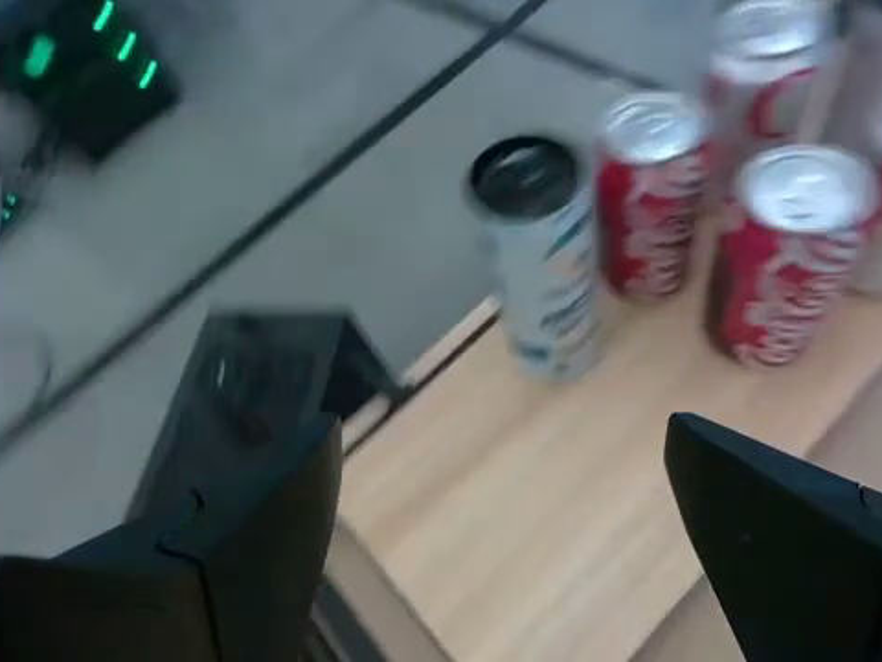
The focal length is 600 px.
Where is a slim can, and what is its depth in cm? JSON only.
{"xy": [805, 184], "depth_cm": 27.5}
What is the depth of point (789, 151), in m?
0.288
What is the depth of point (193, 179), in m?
2.060
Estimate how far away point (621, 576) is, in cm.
30.7
